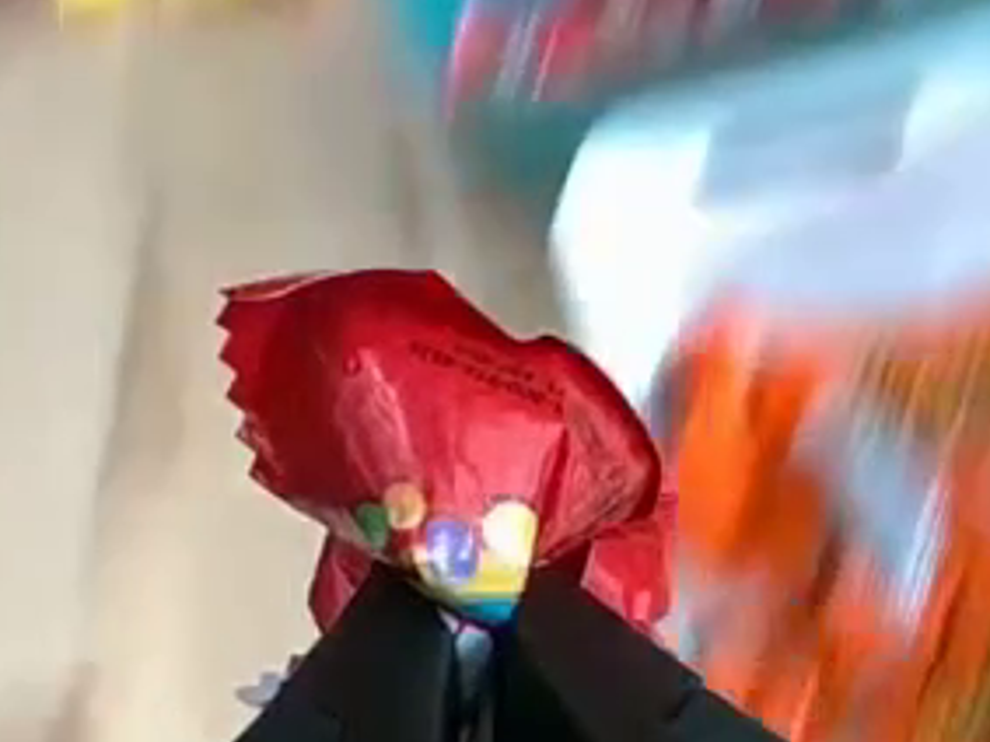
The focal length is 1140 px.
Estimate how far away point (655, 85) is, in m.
0.316
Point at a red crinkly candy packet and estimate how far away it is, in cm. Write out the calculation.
Position in the image: (449, 435)
Edges: (253, 449), (655, 449)
Size in the image = 655 - 253 = 402 px
Physical size ≈ 3.7 cm
Depth = focal length * physical size / size in the image = 1140 * 3.7 / 402 = 10.5 cm
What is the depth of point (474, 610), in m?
0.089
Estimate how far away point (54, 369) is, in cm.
41.7
